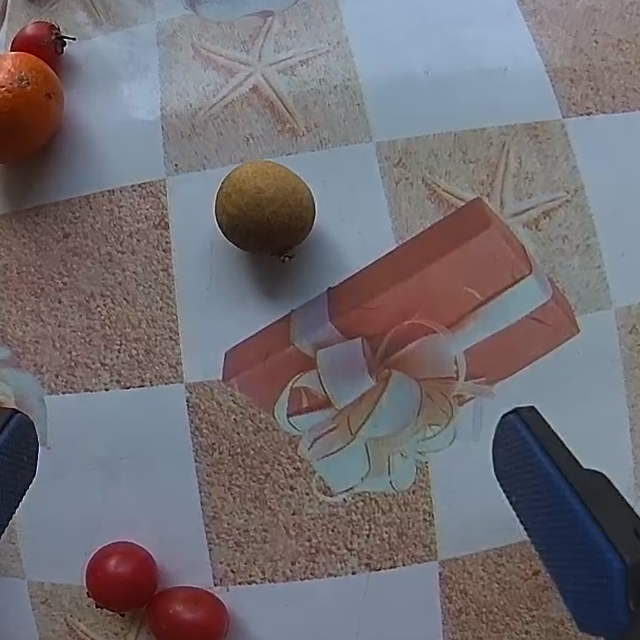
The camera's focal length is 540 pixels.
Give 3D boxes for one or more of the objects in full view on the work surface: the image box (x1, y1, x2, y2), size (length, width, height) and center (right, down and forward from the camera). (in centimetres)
1. red cherry tomato: [85, 541, 158, 613]; [2.1, 2.0, 1.9]; [-5.3, 7.4, 13.9] cm

